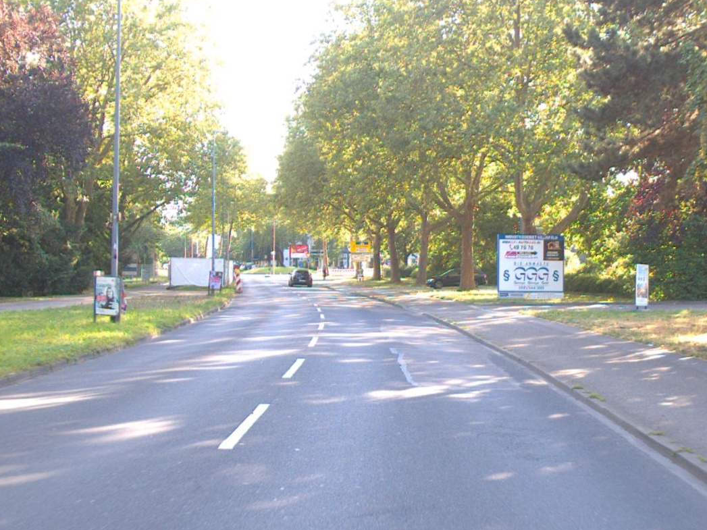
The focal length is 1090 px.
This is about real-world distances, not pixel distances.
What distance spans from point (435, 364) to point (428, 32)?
32.2m

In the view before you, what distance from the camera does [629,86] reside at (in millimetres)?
28471

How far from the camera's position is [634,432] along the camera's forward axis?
10716 mm

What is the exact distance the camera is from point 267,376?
15.6m

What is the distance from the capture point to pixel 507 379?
15579 mm

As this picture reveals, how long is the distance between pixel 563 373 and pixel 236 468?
9.04 m

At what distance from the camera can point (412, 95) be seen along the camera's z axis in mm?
48833

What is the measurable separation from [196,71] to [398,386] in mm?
48697

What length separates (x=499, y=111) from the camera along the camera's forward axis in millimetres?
43842

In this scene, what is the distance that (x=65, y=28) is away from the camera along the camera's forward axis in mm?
55694

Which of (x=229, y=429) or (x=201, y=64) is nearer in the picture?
(x=229, y=429)

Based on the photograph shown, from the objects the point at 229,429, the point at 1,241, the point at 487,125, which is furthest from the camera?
the point at 1,241

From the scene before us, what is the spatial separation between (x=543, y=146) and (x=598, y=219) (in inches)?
692

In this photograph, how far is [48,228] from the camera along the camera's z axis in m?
49.4

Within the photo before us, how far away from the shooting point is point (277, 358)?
1902cm

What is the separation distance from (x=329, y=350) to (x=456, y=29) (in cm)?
3087

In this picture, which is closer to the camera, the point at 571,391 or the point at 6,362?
the point at 571,391

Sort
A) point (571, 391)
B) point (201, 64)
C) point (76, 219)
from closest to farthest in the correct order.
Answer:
point (571, 391)
point (201, 64)
point (76, 219)

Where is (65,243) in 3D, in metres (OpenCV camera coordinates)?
(-14.79, -1.07, 57.74)

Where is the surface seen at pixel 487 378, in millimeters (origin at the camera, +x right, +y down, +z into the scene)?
(1954, 1575, 15743)

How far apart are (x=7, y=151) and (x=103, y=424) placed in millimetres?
34582

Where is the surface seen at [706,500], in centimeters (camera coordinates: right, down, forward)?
(242, 155, 732)

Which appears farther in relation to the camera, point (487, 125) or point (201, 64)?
point (201, 64)
